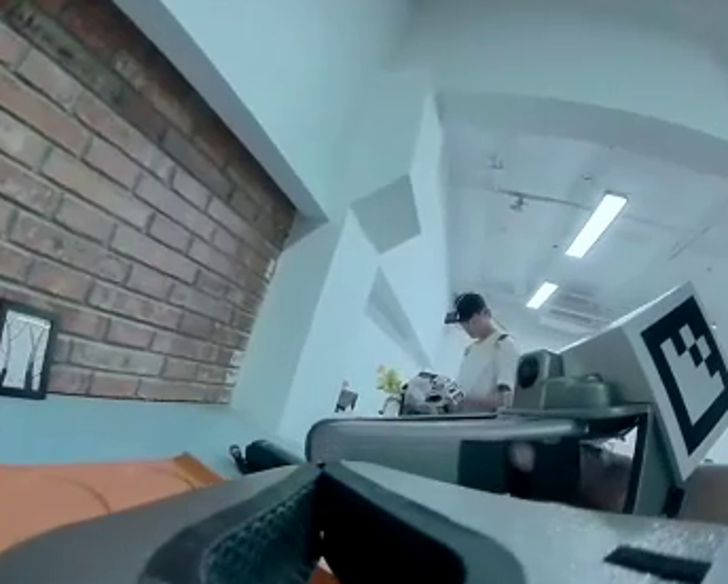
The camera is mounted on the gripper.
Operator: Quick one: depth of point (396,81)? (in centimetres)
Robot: 115
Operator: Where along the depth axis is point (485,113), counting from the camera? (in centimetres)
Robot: 127
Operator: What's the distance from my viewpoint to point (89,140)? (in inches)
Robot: 16
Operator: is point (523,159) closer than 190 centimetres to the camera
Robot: no
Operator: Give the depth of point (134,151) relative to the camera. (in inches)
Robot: 20
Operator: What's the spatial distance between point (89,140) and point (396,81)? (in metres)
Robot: 1.10
